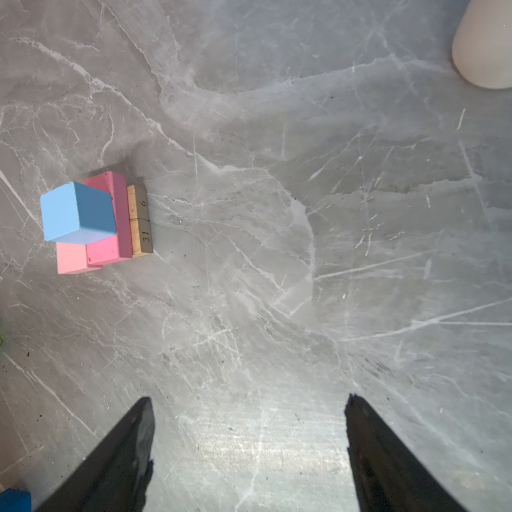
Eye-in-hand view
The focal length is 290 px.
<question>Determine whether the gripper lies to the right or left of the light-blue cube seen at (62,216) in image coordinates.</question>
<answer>Right.</answer>
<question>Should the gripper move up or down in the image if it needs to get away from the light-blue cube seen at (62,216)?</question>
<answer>Down.</answer>
